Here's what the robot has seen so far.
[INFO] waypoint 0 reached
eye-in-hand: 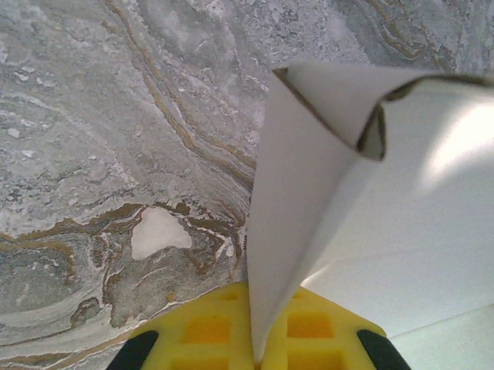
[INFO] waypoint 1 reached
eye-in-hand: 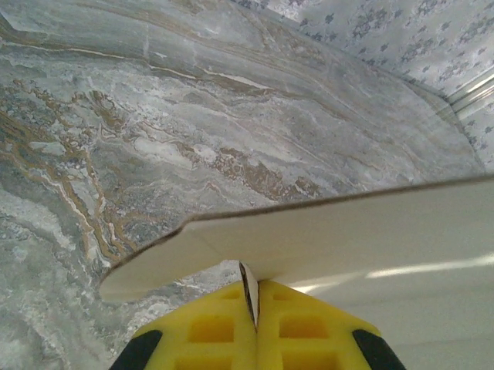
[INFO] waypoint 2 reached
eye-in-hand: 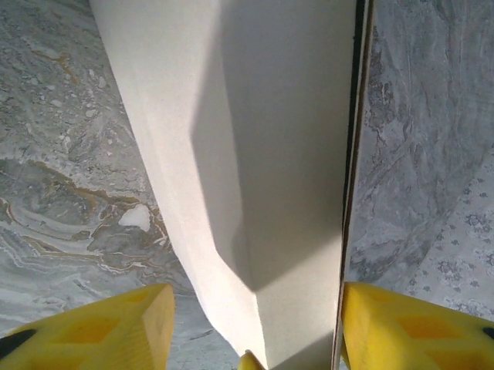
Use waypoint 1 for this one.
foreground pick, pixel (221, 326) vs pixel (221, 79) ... pixel (221, 326)
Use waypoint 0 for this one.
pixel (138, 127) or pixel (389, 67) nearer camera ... pixel (138, 127)
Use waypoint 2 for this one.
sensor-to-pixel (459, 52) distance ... 365 mm
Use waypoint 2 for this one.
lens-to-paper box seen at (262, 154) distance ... 74 mm
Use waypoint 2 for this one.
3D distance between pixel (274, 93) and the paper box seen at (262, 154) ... 15 mm
